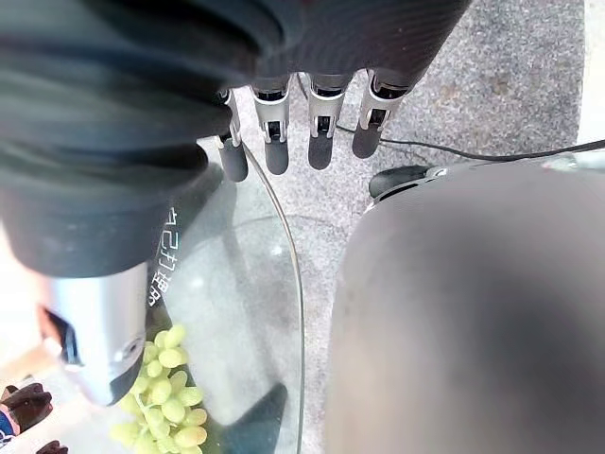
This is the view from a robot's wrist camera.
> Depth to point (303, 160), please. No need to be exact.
67 cm.
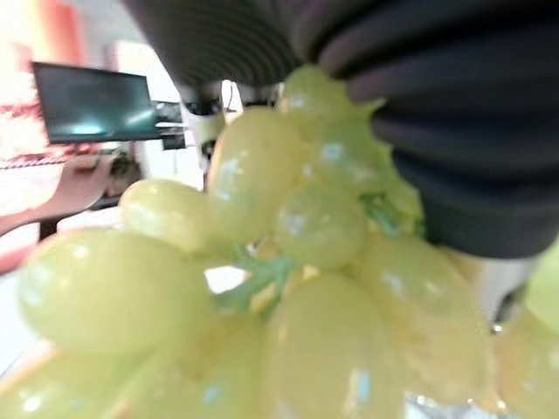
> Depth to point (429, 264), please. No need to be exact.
6 cm.
